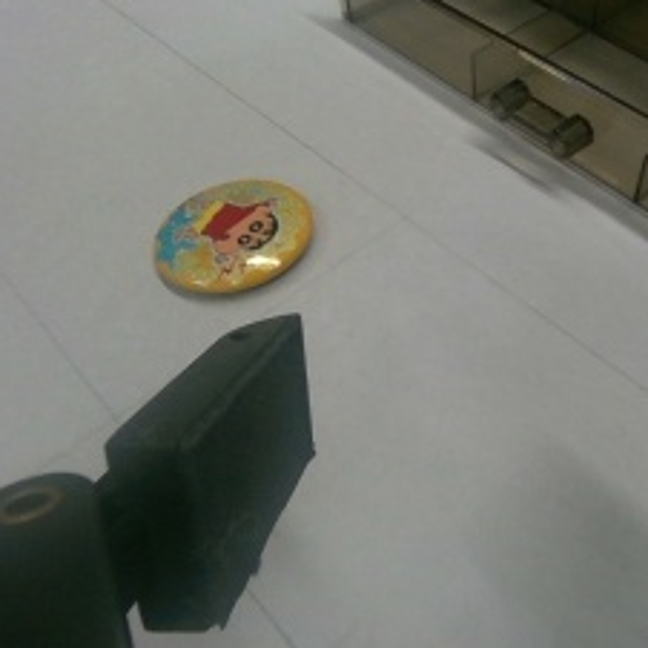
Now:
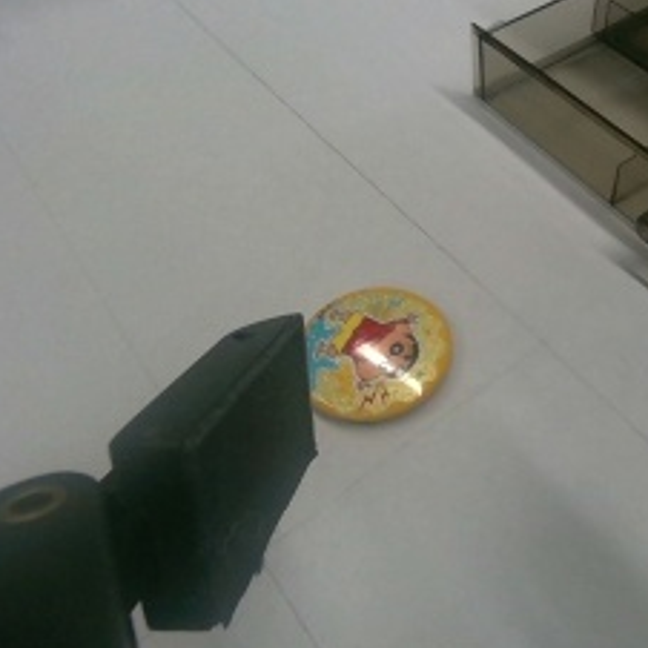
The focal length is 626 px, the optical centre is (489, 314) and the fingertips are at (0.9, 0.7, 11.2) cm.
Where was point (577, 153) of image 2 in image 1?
[441, 58]
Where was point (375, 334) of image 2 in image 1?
[235, 216]
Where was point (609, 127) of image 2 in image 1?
[460, 17]
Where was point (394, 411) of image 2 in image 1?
[253, 279]
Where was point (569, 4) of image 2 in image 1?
out of view
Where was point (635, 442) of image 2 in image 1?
[492, 292]
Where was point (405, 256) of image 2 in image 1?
[270, 154]
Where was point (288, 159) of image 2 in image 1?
[154, 81]
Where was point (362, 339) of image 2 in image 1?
[222, 221]
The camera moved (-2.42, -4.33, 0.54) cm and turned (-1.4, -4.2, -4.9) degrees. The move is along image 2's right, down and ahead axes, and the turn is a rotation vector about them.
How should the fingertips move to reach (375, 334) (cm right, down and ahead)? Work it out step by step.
In image 1: (235, 216)
Lens distortion: small
Corrected for the turn = (235, 216) rotated by (1.4, 4.2, 4.9) degrees = (296, 184)
Shift in y = 184 - 334 = -150 px
Pixels from centre = 184 - 314 = -130 px
Depth = (focal length · move down - pixels from centre · move ahead) / shift = (626 · (-4.33) - (-130) · 0.54) / (-150) = (-2710.58 - (-70.2)) / (-150) = -2640.38 / (-150) = 17.6 cm
Right of the camera = (x - centre x) · depth / focal length = (375 - 489) · 17.6 / 626 = -3.2 cm
Down from the camera = (y - centre y) · depth / focal length = (334 - 314) · 17.6 / 626 = 0.6 cm
Offset = (right, down, depth) - fingertips = (-3.2, 0.6, 17.6) - (0.9, 0.7, 11.2) = (-4.1, -0.1, 6.4) cm
Is that point where the fingertips would close? no
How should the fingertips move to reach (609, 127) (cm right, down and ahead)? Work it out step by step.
In image 1: (460, 17)
Lens distortion: small
Corrected for the turn = (460, 17) rotated by (1.4, 4.2, 4.9) degrees = (532, -2)
Shift in y = -2 - 127 = -129 px
Pixels from centre = -2 - 314 = -316 px
Depth = (focal length · move down - pixels from centre · move ahead) / shift = (626 · (-4.33) - (-316) · 0.54) / (-129) = (-2710.58 - (-170.64)) / (-129) = -2539.94 / (-129) = 19.7 cm
Right of the camera = (x - centre x) · depth / focal length = (609 - 489) · 19.7 / 626 = 3.8 cm
Down from the camera = (y - centre y) · depth / focal length = (127 - 314) · 19.7 / 626 = -5.9 cm
Offset = (right, down, depth) - fingertips = (3.8, -5.9, 19.7) - (0.9, 0.7, 11.2) = (2.9, -6.6, 8.5) cm
Is that point where the fingertips would close? no
